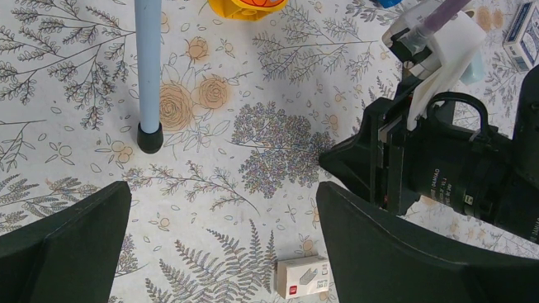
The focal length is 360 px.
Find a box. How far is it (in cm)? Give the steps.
Pixel: (302, 272)
Endpoints: (300, 258), (306, 294)
Span in the image = √((306 - 300)² + (294 - 258)²) = 36 px
Actual span ≈ 3.5 cm
Distance = focal length · actual span / span in the image = 360 · 3.5 / 36 = 35.0 cm
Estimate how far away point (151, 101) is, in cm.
22.8
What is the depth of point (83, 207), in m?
0.108
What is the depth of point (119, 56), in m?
0.268
